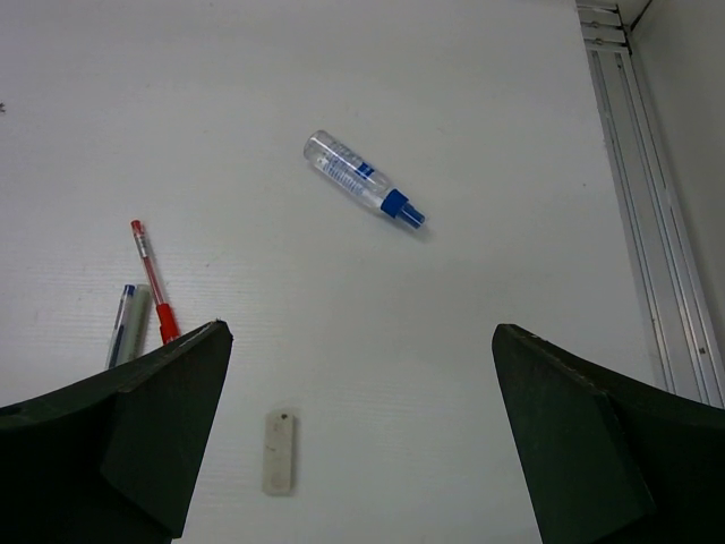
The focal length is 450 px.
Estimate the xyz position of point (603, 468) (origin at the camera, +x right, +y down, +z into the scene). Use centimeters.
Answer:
(4.4, 3.5, 7.9)

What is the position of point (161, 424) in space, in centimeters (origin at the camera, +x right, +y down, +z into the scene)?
(-4.5, 3.5, 10.2)

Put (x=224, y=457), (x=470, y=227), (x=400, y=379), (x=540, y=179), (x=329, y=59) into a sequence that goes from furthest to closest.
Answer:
(x=329, y=59) → (x=540, y=179) → (x=470, y=227) → (x=400, y=379) → (x=224, y=457)

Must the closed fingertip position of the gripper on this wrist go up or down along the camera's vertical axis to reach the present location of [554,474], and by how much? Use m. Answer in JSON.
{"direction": "down", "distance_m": 0.025}

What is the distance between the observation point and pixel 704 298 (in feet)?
1.45

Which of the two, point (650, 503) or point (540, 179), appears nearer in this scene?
point (650, 503)

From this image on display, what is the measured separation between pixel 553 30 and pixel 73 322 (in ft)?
1.94

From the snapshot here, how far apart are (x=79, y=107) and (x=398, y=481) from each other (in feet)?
1.47

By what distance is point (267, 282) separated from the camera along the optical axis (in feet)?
1.24

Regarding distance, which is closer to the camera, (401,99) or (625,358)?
(625,358)

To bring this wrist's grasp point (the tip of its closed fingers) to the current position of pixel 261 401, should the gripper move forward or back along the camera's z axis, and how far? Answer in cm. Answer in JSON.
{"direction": "forward", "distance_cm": 19.3}

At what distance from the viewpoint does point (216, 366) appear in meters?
0.14

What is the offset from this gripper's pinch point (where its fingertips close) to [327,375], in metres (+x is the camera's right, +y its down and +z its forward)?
(-0.024, 0.063, 0.205)

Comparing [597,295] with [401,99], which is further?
[401,99]

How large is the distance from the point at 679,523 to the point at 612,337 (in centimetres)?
36.8

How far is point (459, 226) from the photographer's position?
1.362 feet

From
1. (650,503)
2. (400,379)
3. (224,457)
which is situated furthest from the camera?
(400,379)

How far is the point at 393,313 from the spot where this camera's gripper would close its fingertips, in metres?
0.23

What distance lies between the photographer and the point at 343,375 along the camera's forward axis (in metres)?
0.35

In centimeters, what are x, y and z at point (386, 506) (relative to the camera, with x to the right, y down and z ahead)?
(2.1, 17.1, 32.2)

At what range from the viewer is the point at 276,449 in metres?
0.32

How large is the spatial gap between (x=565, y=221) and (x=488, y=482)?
0.25m

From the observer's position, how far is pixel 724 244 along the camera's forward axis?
45.8 centimetres

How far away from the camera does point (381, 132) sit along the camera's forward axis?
1.471 ft

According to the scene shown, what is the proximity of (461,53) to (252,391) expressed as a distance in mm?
421

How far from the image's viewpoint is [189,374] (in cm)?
11.8

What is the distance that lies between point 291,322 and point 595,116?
39.4cm
